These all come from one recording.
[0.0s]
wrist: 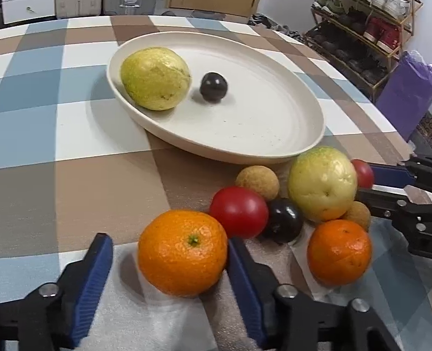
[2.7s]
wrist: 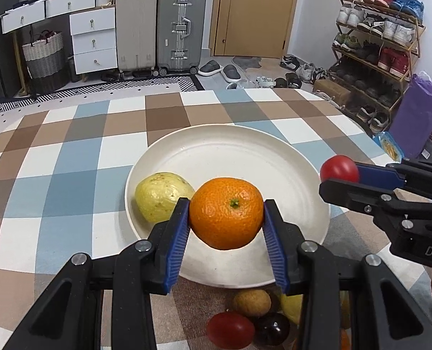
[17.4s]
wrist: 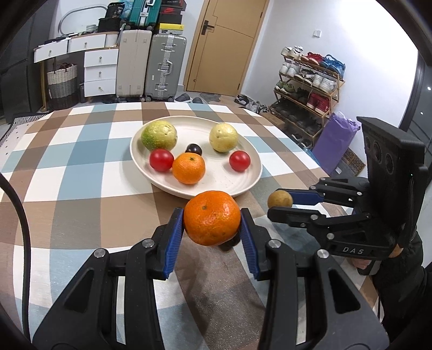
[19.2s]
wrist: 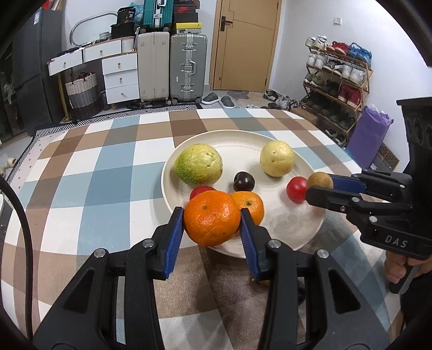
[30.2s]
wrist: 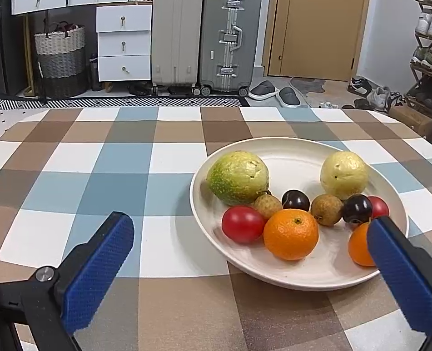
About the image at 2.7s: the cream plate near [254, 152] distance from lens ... 273 mm
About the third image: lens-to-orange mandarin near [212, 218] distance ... 101 mm
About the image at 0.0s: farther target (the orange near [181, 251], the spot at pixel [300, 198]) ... the spot at pixel [300, 198]
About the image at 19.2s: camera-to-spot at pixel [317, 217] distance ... 150 mm
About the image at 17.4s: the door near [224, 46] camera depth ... 1821 mm
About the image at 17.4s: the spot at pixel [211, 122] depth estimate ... 318 mm
